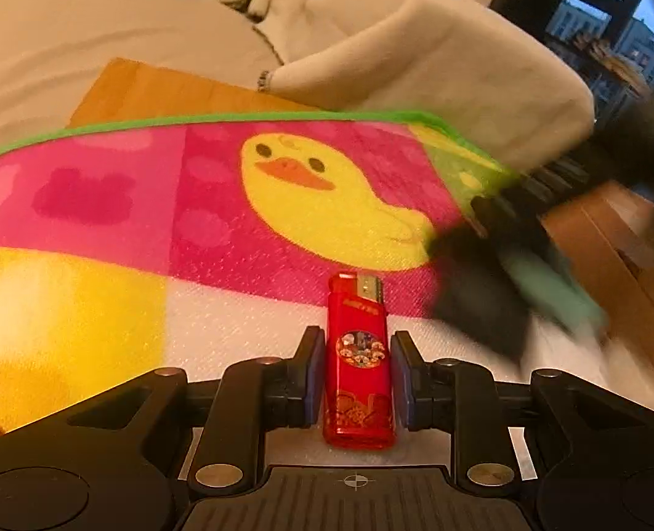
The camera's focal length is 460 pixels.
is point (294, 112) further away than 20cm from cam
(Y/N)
Y

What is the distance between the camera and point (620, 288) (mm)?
About 231mm

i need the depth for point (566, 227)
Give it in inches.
About 11.1in

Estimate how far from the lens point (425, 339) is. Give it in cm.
About 20.2cm

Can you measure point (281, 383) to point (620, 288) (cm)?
About 22.4cm

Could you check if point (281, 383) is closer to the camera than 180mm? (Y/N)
Y

